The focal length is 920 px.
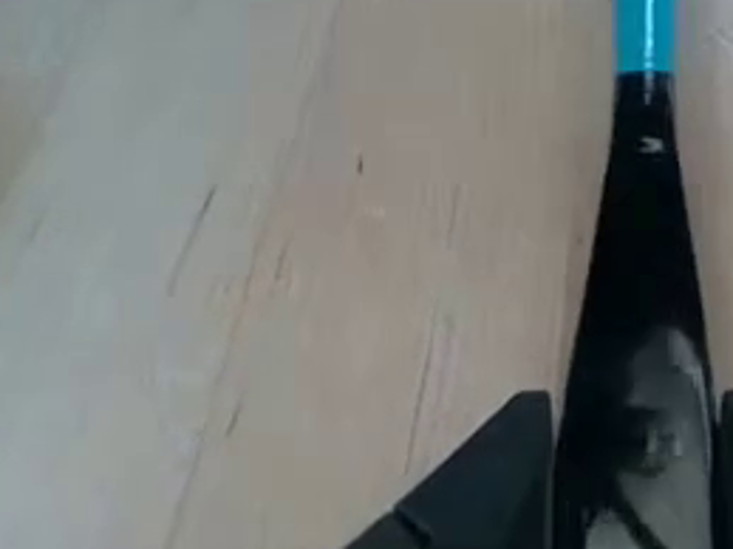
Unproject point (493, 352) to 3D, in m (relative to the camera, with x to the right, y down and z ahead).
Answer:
(0.015, 0.009, 0.107)

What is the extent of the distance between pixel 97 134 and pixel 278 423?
0.057 meters

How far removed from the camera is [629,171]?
0.109m

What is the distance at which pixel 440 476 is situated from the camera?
81mm

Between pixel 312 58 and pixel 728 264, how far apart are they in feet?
0.224

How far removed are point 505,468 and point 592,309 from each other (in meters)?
0.027

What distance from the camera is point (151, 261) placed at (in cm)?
12.6

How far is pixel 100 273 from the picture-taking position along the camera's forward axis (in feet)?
0.417

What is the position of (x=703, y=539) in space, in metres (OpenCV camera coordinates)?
(0.033, 0.026, 0.086)

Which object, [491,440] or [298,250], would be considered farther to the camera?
[298,250]

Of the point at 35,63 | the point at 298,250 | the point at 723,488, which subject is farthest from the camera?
the point at 35,63

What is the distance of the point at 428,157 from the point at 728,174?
4.0 centimetres

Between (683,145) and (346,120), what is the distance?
0.047 metres

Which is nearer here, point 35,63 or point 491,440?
point 491,440

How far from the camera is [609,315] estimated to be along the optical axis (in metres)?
0.101

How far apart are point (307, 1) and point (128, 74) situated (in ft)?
0.094

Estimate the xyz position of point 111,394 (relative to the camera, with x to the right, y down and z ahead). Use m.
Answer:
(-0.029, 0.014, 0.117)

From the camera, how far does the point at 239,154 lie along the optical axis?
133mm

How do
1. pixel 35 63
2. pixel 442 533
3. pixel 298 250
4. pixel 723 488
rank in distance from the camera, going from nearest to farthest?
pixel 442 533
pixel 723 488
pixel 298 250
pixel 35 63

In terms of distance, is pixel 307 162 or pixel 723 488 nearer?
pixel 723 488

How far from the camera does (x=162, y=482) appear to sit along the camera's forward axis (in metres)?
0.109

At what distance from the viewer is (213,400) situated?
0.369 feet

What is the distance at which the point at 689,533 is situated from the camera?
87 millimetres
